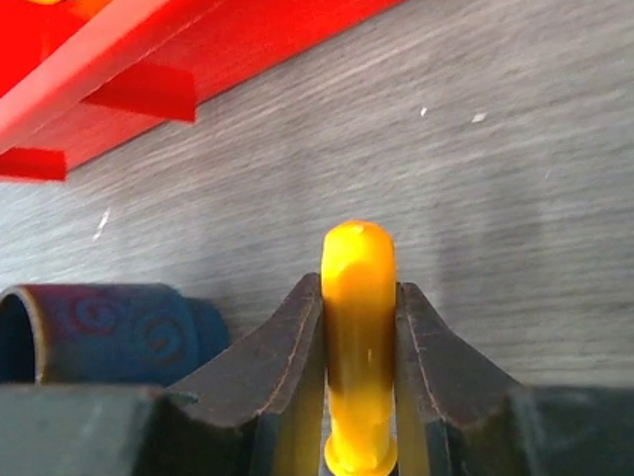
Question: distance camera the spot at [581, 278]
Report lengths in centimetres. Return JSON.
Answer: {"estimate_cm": 15.0}

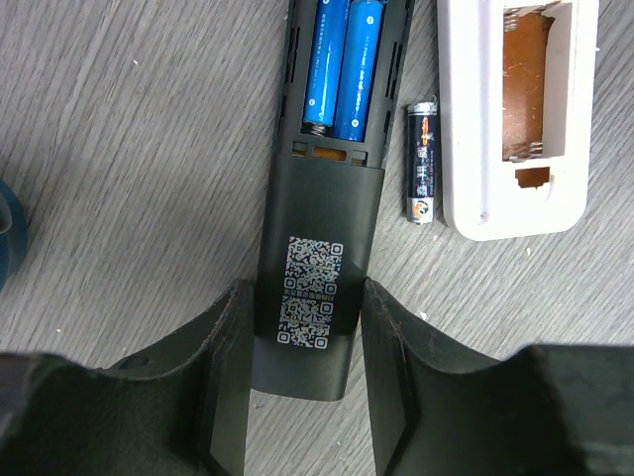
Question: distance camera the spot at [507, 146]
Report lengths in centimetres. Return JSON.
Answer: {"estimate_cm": 13.3}

